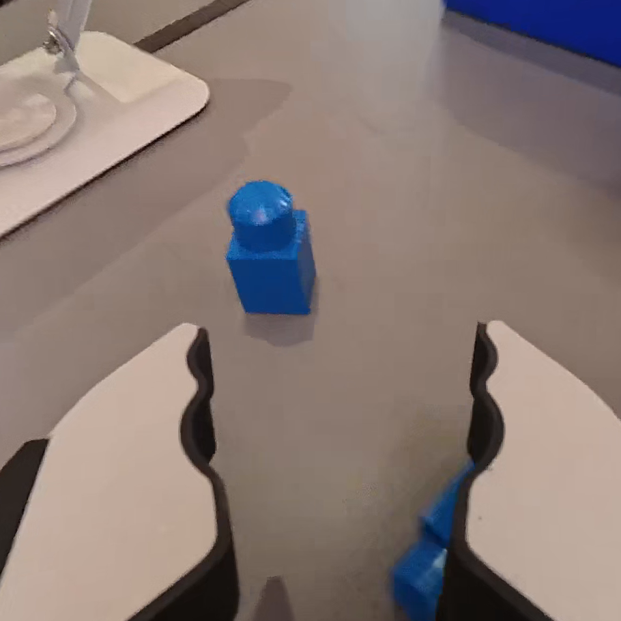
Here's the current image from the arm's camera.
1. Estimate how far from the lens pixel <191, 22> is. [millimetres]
469 millimetres
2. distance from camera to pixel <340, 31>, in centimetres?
43.6 centimetres
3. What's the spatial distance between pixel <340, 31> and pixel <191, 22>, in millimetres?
122 millimetres
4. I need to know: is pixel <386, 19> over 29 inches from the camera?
no
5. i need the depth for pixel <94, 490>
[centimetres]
8.0 centimetres
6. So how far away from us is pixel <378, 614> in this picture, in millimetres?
175 millimetres
